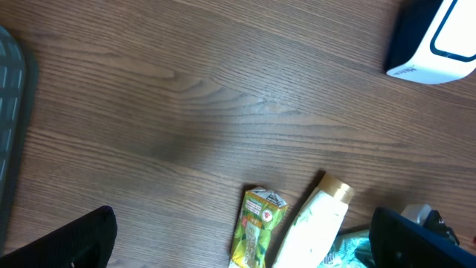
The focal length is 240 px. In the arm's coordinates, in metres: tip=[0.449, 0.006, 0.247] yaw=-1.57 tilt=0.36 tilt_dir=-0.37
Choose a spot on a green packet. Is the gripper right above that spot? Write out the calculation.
Green packet: at (263, 205)
Going straight down, the gripper lands at: (213, 137)
Gap right in the picture ≈ 0.063 m
Gap up in the picture ≈ -0.084 m
Picture right, in the arm's axes = (cos(yaw), sin(yaw)) = (cos(-1.57), sin(-1.57)) = (0.001, -1.000)
Picture up, in the arm's axes = (-sin(yaw), cos(yaw)) = (1.000, 0.001)
Move = gap right × picture right + gap up × picture up = 0.063 × (0.001, -1.000) + (-0.084) × (1.000, 0.001) = (-0.084, -0.063) m
Goal = tip + move = (0.449, 0.006) + (-0.084, -0.063) = (0.365, -0.057) m
Distance to move = √((-0.084)² + (-0.063)²) = 0.105 m
Lined up (within 0.02 m)? 0.105 ≥ 0.02, so no
